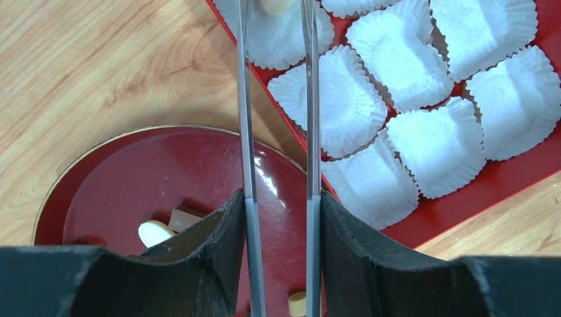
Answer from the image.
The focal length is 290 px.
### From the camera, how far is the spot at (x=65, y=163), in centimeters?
26.6

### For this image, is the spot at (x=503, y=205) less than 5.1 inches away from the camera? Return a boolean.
False

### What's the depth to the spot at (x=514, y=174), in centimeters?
22.8

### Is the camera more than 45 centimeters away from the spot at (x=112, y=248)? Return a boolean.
False

